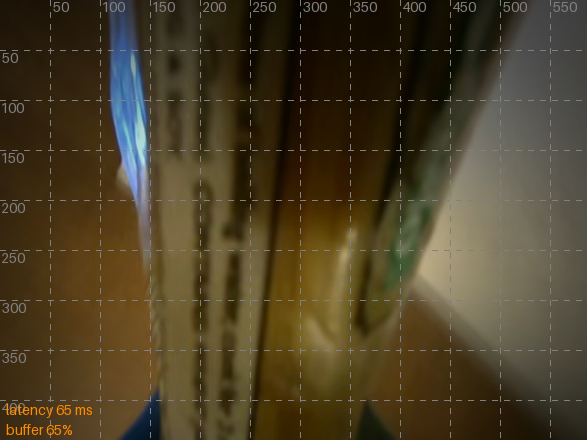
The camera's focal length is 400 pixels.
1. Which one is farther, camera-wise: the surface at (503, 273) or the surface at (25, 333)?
It's the surface at (503, 273).
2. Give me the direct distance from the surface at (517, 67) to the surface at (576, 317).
roughly 28.5 cm
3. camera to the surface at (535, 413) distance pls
Maybe 59.6 cm.
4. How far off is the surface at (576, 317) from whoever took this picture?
I'd estimate 42.1 cm.
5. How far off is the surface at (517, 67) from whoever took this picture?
I'd say 26.6 cm.
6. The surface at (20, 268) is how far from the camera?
About 29.0 cm from the camera.
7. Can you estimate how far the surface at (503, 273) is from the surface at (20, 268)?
Around 44.4 cm, point to point.
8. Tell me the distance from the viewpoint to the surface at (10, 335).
I'd estimate 27.8 cm.
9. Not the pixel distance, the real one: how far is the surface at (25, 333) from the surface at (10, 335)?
Looks like 1.0 cm.
